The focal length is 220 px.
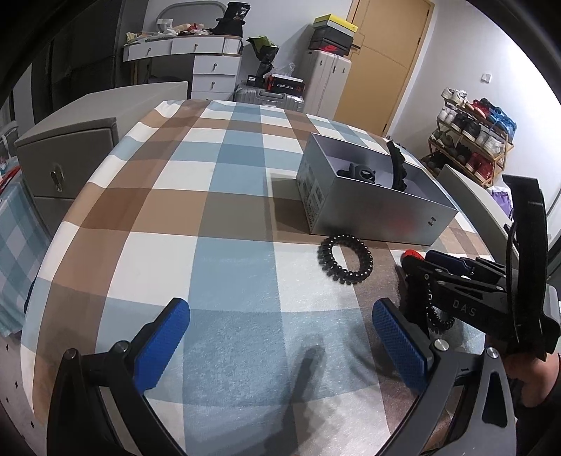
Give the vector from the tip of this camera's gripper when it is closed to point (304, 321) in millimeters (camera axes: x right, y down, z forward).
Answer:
(16, 21, 10)

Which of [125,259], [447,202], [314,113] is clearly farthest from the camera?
[314,113]

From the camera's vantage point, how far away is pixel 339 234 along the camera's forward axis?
0.658ft

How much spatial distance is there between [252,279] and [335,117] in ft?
7.740

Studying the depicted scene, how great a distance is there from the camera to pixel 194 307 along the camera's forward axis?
0.421 ft

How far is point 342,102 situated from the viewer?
6.146 ft

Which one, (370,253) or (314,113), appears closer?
(370,253)

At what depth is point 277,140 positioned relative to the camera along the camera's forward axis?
338mm

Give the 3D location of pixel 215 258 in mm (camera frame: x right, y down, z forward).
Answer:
(-50, 14, 158)

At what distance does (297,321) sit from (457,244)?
1.014 feet

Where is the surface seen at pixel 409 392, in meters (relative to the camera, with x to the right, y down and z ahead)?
(0.097, 0.115, 0.111)

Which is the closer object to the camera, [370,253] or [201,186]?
[370,253]

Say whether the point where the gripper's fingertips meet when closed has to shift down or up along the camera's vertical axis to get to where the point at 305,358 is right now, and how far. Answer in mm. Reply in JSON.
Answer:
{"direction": "down", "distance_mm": 41}

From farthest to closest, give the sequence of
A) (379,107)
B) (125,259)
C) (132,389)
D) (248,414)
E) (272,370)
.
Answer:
(379,107)
(125,259)
(272,370)
(248,414)
(132,389)

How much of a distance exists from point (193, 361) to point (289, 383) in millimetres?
58

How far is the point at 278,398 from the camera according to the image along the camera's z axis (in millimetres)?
101

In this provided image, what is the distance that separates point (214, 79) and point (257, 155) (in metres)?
1.489

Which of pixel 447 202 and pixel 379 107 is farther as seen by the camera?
pixel 379 107

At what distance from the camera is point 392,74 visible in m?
1.574

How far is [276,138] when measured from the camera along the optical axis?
1.131ft

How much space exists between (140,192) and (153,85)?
0.481 metres

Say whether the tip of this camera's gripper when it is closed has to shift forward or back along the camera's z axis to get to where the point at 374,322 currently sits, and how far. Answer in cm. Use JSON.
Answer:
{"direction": "back", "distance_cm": 2.5}

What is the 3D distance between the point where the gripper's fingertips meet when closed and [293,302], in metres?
0.023

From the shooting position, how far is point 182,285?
137mm

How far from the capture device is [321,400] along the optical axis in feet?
0.341

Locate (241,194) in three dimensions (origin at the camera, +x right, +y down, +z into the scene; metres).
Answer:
(-0.041, -0.046, 0.216)

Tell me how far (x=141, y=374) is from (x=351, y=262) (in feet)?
0.581
